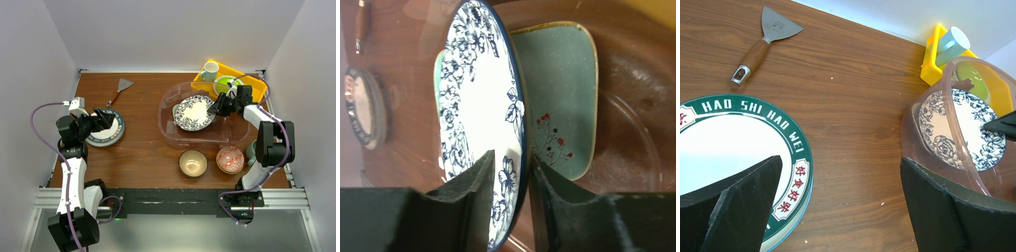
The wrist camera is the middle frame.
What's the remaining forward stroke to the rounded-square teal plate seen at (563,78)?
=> 6.5 centimetres
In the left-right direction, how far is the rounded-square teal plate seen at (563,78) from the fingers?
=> right 4.5 centimetres
